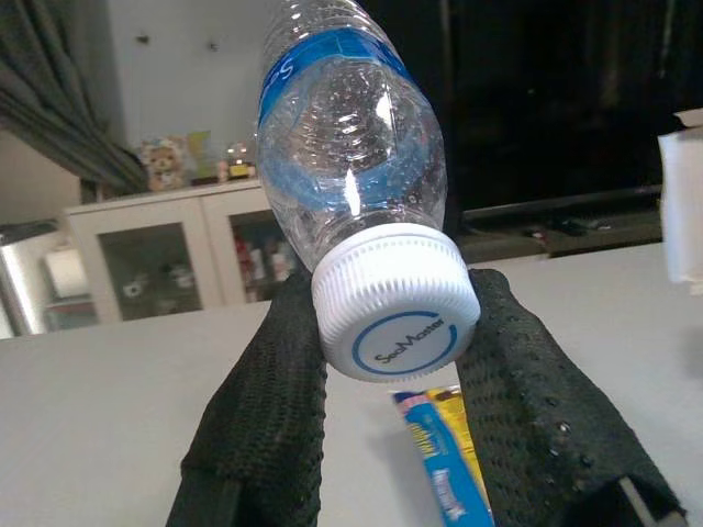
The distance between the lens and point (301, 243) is 9.8 cm.
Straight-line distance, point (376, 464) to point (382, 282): 31.6 cm.
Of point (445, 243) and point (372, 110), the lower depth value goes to point (445, 243).
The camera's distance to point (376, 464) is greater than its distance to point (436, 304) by 27.5 cm.
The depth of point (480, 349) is 7.6 cm.
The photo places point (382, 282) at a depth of 7.0 cm.
